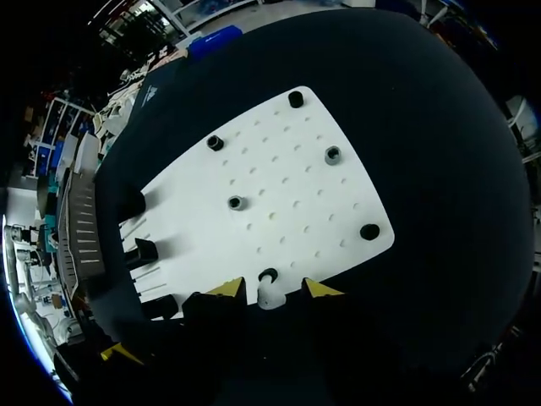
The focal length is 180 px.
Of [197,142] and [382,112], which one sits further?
[197,142]

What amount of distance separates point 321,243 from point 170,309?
0.16m

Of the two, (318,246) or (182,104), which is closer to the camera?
(318,246)

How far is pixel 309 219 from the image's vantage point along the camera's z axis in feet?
0.42

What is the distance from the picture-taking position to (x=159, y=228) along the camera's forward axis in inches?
6.47

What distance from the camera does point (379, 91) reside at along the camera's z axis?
124 millimetres

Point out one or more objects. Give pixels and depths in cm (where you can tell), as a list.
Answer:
- white earbud (269, 297)
- pegboard (279, 169): 13.5 cm
- black peg (269, 276): 12.2 cm

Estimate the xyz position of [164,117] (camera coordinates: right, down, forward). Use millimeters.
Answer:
(-153, -132, 189)

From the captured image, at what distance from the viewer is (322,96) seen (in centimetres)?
13.8

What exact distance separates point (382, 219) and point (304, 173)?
0.07 m

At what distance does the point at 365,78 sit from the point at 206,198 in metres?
0.20

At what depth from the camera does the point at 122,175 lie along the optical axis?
0.21 m

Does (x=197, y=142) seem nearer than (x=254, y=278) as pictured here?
No

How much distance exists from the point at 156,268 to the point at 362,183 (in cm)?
22.1

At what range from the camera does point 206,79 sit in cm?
17.6

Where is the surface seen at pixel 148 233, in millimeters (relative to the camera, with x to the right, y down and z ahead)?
(-146, 24, 169)

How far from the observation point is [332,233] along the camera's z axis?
124 mm

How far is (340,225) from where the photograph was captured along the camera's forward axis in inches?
4.83
